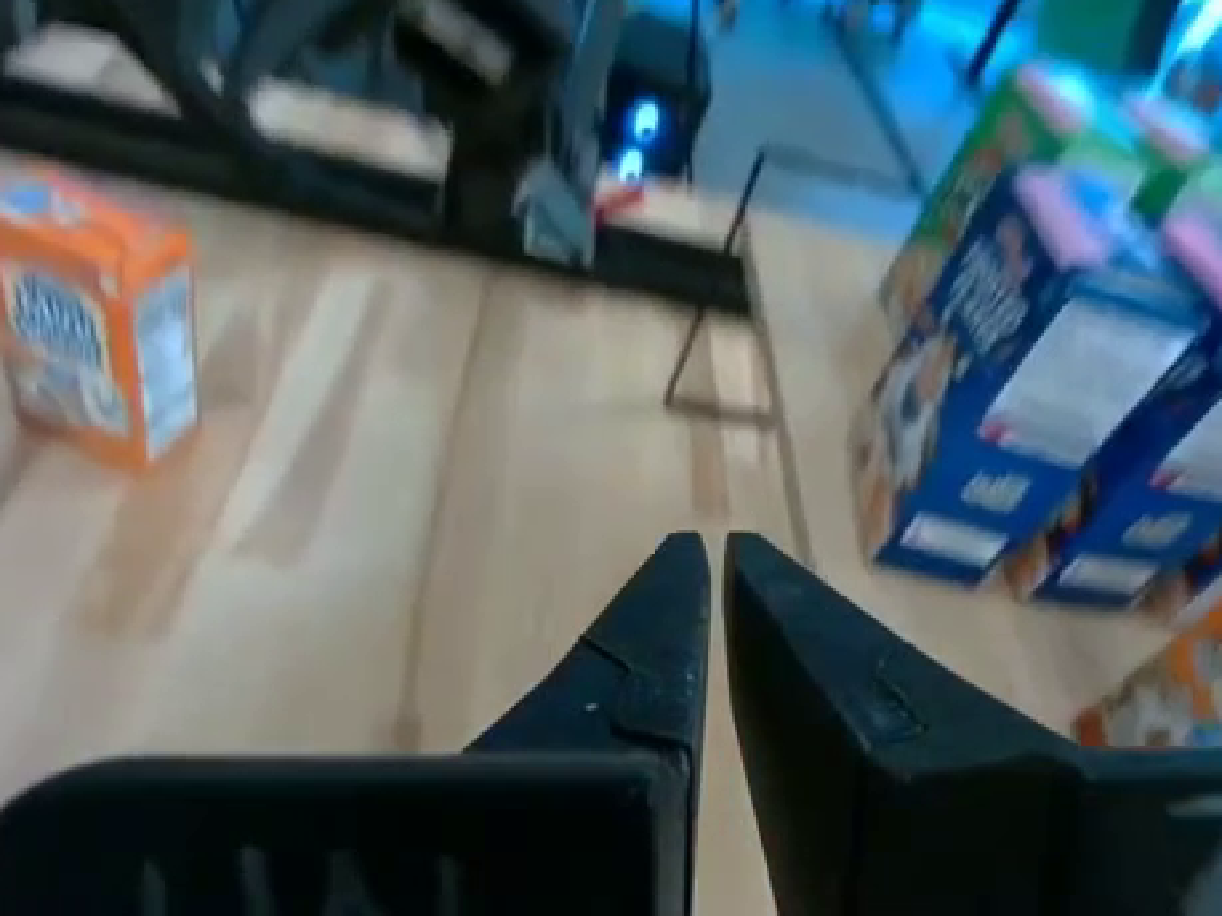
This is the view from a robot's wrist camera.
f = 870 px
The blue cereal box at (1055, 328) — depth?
9.1 inches
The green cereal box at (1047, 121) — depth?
13.1 inches
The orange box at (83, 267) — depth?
13.6 inches
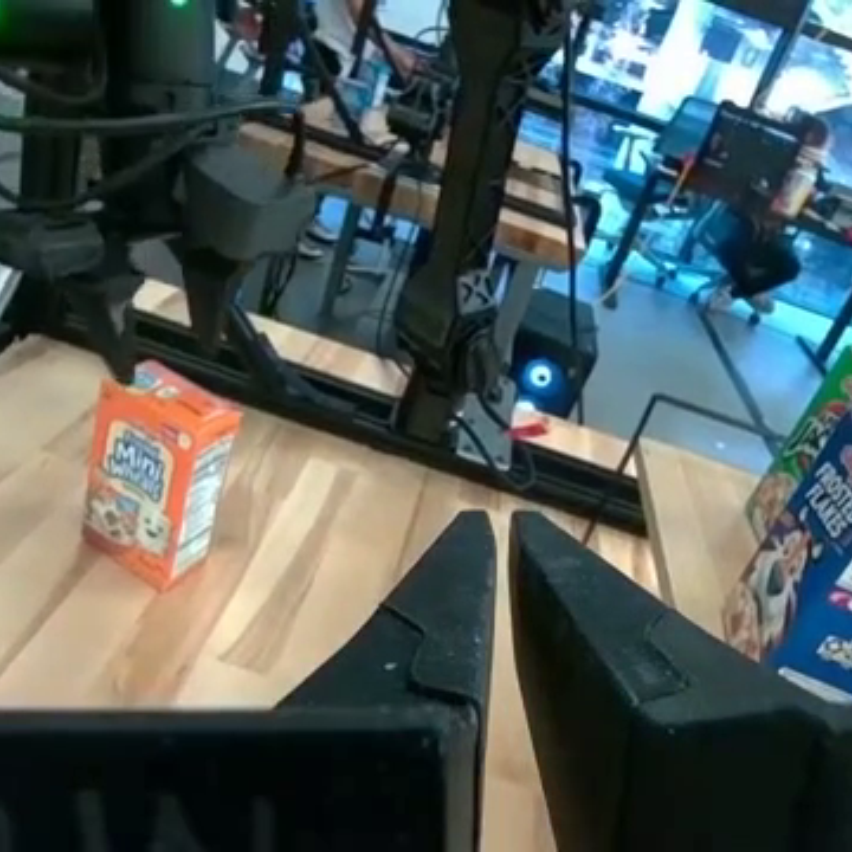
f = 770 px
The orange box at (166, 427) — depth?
17.3 inches
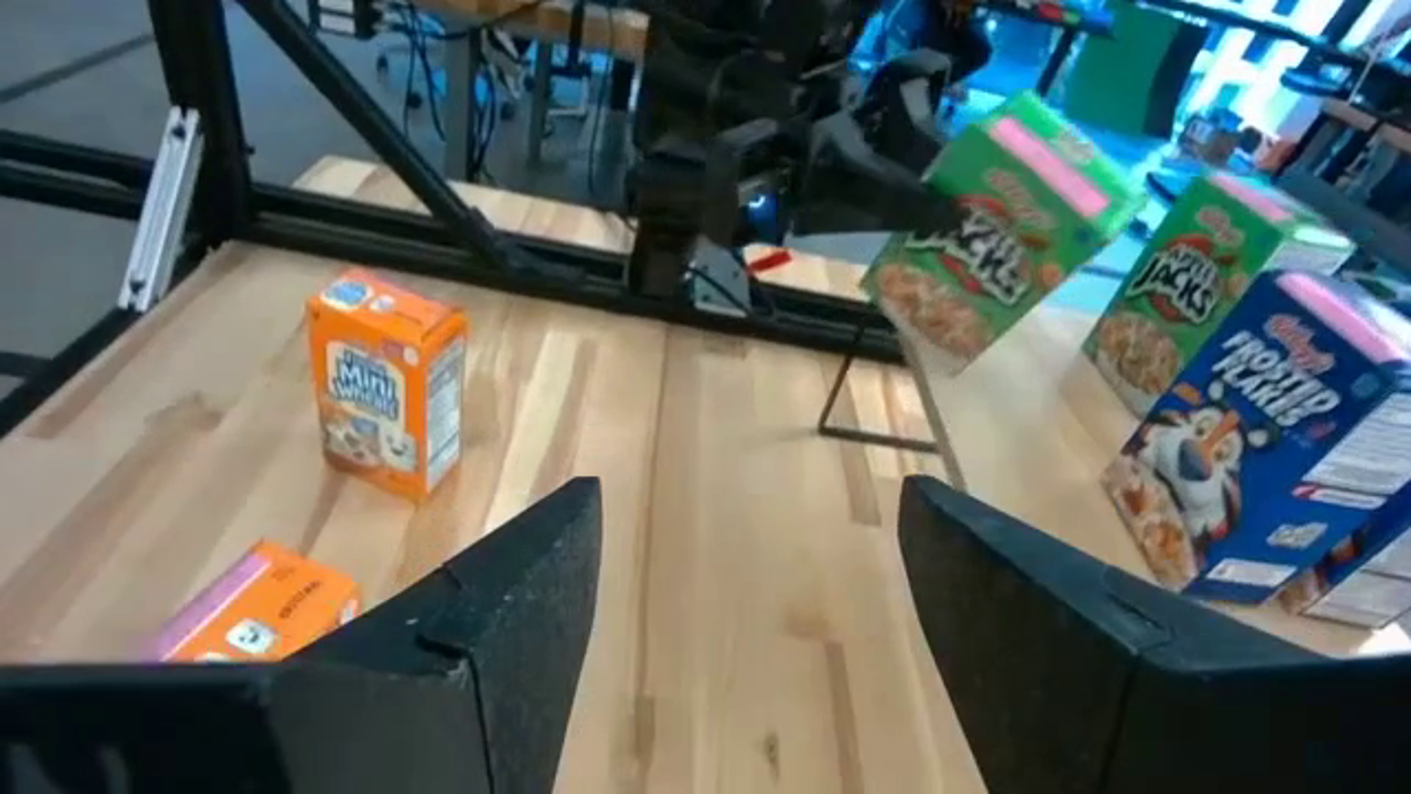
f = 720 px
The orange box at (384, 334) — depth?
14.5 inches
